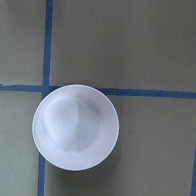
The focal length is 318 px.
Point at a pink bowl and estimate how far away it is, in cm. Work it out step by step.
Position in the image: (75, 127)
Endpoints: (32, 127), (119, 127)
Span in the image = 119 - 32 = 87 px
Physical span: about 12.0 cm
Distance from the camera = focal length * physical span / span in the image = 318 * 12.0 / 87 = 43.9 cm
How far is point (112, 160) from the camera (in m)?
0.490
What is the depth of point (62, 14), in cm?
46.1
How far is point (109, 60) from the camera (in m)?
0.471
